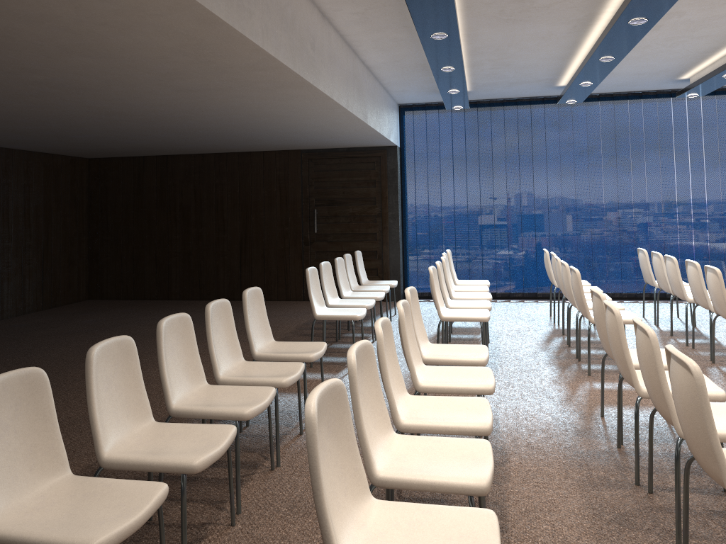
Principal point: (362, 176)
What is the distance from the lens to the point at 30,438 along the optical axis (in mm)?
2252

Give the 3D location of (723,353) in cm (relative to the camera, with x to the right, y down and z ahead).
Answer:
(346, 170, 596)

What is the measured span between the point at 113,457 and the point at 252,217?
25.6 ft

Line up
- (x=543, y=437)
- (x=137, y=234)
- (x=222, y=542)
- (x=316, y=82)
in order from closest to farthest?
(x=222, y=542) → (x=543, y=437) → (x=316, y=82) → (x=137, y=234)

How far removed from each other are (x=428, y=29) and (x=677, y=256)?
20.7 ft

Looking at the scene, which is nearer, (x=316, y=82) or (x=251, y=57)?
(x=251, y=57)

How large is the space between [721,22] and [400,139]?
519cm

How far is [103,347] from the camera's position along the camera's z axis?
8.84 feet

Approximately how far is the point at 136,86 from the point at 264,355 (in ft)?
7.62

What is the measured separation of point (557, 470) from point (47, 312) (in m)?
8.46

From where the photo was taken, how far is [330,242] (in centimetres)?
1001

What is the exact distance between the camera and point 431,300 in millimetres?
9770

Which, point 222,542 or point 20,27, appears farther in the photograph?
point 20,27

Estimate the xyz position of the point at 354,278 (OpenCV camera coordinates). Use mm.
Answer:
(-105, 1311, 7986)

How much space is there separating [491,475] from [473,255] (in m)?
7.61

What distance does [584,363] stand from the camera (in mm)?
5673

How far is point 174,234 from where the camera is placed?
10.5 meters

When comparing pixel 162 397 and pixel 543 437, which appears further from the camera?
pixel 162 397

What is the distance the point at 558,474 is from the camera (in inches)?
132

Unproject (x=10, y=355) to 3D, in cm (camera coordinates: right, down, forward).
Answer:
(-370, 189, 651)

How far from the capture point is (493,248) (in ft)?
31.9

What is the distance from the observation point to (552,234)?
9.56m

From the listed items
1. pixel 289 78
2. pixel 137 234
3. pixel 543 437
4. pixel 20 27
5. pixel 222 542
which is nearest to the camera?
pixel 222 542
